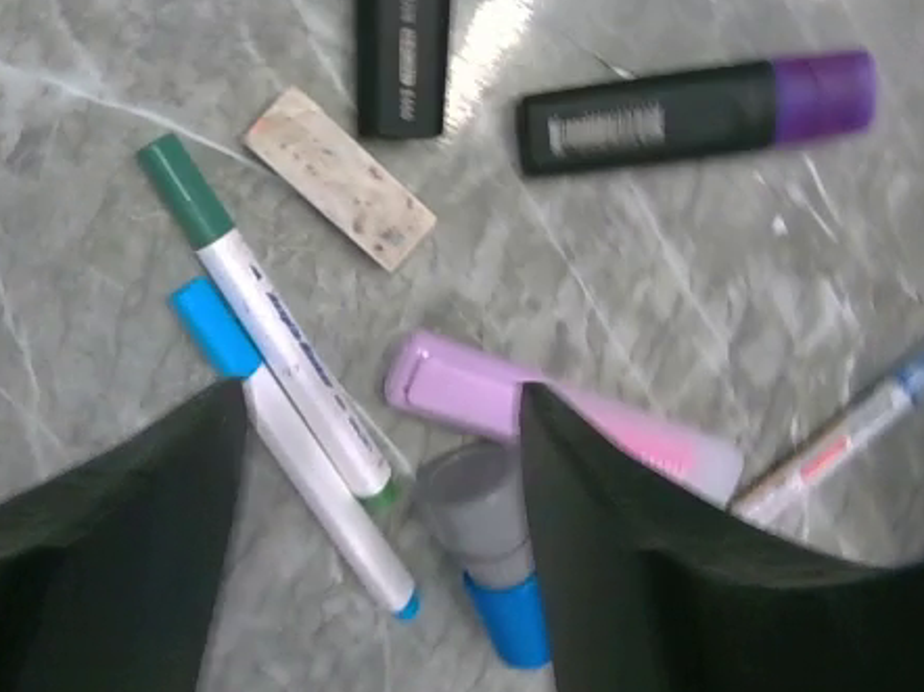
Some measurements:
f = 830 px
The purple highlighter at [789, 101] has a width of 0.9 inches.
The span of the purple highlighter at [789, 101] along its longest direction is 4.2 inches.
From the look of it, the purple highlighter at [789, 101] is 9.2 inches from the camera.
